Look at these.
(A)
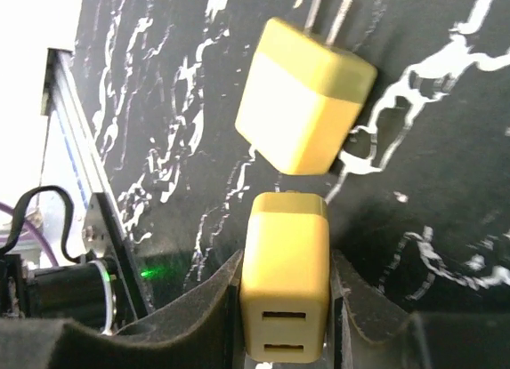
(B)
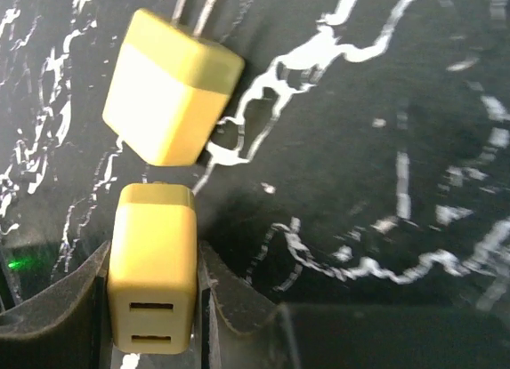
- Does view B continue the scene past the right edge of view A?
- Yes.
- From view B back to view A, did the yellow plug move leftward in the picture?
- No.
